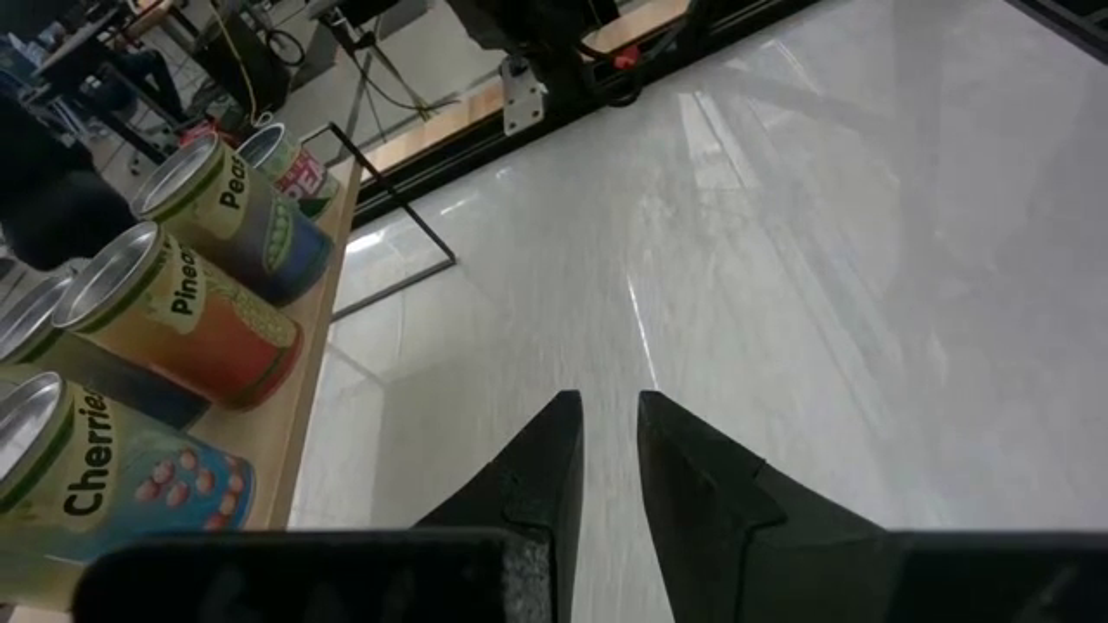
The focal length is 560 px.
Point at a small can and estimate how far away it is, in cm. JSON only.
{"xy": [151, 303], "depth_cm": 27.0}
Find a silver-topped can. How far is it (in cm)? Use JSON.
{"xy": [274, 154], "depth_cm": 38.5}
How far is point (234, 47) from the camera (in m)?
3.647
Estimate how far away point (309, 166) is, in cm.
41.2
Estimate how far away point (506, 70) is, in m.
0.724
